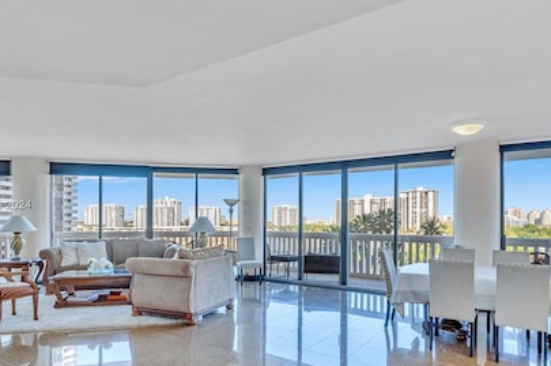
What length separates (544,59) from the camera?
2.65 m

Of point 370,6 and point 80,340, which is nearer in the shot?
point 370,6

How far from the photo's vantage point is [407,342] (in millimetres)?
4045

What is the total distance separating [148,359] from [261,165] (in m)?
5.13

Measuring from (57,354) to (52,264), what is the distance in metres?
3.25

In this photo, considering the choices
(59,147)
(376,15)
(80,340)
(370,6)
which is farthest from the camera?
(59,147)

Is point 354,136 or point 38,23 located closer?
point 38,23

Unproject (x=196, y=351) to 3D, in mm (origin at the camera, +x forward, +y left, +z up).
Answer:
(3823, 768, -1662)

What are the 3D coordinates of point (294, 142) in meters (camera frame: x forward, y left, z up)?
(5.86, -0.29, 0.59)

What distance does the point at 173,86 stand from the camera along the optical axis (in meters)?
3.44

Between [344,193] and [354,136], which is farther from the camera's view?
[344,193]

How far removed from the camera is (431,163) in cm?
649

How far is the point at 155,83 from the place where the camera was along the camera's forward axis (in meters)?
3.07

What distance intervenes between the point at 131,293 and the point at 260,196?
371 centimetres

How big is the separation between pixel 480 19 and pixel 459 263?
2342 millimetres

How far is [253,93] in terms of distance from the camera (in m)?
3.56

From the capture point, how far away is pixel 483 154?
5670 millimetres

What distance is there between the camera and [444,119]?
14.3 ft

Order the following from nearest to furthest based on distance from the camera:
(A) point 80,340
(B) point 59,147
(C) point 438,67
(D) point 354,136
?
(C) point 438,67 < (A) point 80,340 < (D) point 354,136 < (B) point 59,147

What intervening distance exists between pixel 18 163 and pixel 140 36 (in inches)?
268

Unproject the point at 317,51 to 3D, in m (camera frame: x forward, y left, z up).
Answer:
(2.61, -0.28, 0.85)

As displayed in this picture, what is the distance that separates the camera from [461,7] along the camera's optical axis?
202 cm

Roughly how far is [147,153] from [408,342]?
5.22m
